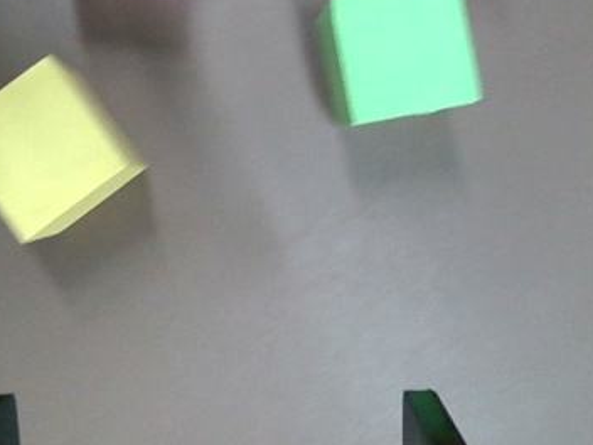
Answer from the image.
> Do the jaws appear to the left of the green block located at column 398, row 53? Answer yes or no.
yes
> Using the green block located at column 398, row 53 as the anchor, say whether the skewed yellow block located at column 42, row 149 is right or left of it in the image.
left
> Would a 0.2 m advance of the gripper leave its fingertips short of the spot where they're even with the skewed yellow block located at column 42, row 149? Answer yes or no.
no
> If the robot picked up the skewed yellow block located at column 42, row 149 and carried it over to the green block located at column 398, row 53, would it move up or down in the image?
up
